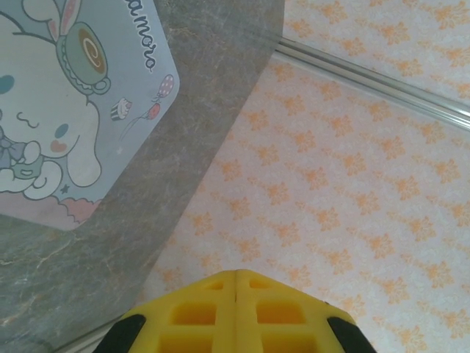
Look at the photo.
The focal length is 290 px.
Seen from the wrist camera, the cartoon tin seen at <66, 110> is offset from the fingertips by 0.080 metres to the left.
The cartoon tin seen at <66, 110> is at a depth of 0.135 metres.
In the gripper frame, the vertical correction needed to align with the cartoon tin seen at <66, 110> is 0.041 metres up.
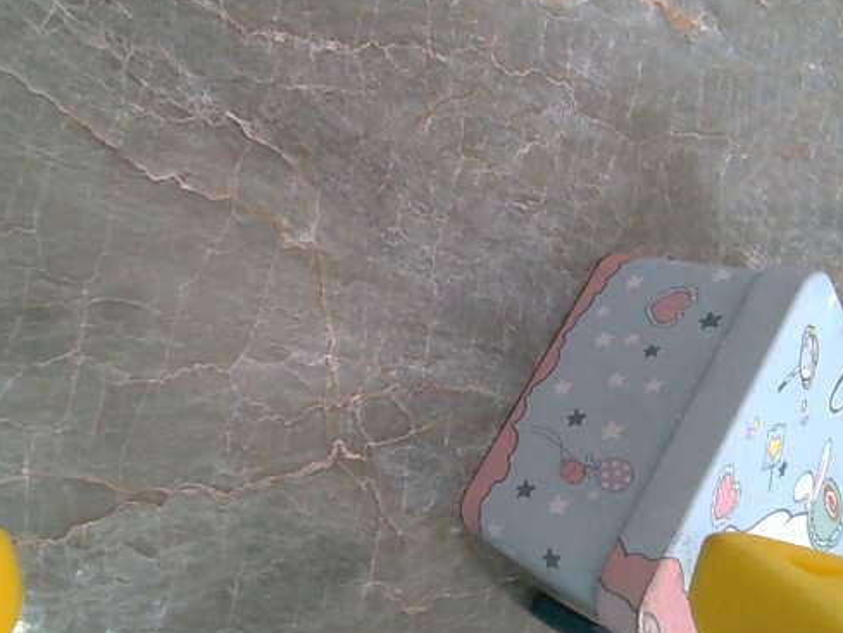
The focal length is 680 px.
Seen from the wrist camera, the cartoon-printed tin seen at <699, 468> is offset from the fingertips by 0.100 metres to the right.
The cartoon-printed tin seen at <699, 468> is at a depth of 0.194 metres.
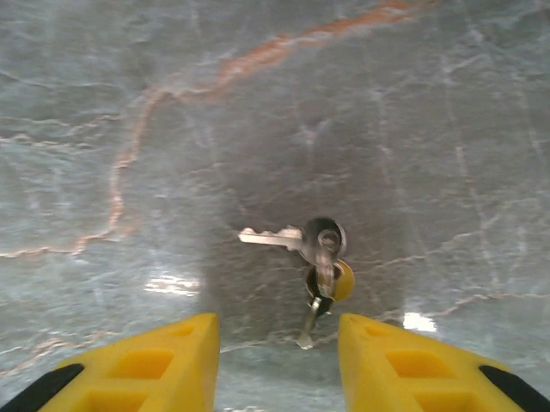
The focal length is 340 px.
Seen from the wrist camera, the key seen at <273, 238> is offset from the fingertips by 0.002 metres to the left.
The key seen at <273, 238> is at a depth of 0.099 metres.
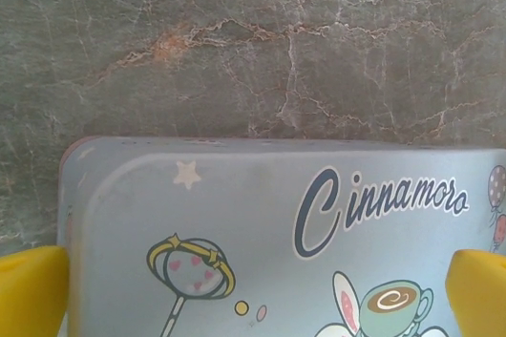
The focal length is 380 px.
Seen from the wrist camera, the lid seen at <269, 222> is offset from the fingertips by 0.002 metres to the right.
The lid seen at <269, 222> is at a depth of 0.091 metres.
